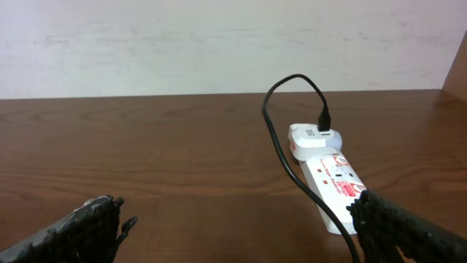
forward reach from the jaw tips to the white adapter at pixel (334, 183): 172 millimetres.
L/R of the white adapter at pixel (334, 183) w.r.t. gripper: Right.
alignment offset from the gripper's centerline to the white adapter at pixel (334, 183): Right 129 millimetres, down 112 millimetres.
